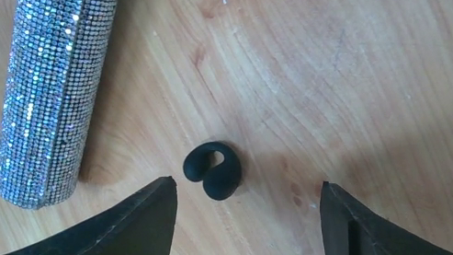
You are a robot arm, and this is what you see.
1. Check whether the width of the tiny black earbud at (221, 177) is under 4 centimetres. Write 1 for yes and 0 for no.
1
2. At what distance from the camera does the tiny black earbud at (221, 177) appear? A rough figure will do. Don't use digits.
Seventeen centimetres.
